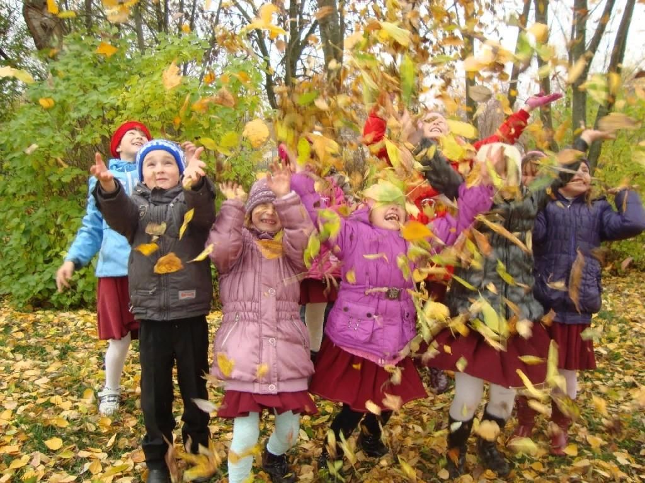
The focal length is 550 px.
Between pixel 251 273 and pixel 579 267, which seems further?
pixel 579 267

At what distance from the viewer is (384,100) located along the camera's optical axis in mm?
2508

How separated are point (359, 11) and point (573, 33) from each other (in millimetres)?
3368

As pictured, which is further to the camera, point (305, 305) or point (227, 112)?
point (227, 112)

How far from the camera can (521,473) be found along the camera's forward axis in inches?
114

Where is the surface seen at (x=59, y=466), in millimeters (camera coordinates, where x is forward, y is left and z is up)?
(2949, 1423, -1222)

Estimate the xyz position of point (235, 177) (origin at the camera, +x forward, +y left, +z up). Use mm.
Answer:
(5973, 956, 701)

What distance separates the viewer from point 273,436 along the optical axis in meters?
2.71

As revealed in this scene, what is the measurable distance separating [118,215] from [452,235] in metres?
1.52

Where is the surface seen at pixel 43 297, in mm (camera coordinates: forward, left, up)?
(6473, 3317, -662)

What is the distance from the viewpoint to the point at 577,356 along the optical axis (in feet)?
9.84

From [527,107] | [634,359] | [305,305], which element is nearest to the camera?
[527,107]

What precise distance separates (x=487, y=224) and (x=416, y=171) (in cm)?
39

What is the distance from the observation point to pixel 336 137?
3.17 m

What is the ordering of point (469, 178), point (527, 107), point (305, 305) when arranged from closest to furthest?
point (469, 178)
point (527, 107)
point (305, 305)

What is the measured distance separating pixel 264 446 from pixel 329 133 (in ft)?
5.90

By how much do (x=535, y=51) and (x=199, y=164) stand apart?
154 cm

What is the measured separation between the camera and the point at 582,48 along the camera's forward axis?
6.92 meters

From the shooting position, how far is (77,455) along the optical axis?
3039 mm

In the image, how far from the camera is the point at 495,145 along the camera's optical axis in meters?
2.46

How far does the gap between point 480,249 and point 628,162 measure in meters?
7.67

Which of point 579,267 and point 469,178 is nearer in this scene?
point 469,178

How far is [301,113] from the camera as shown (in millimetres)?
2863
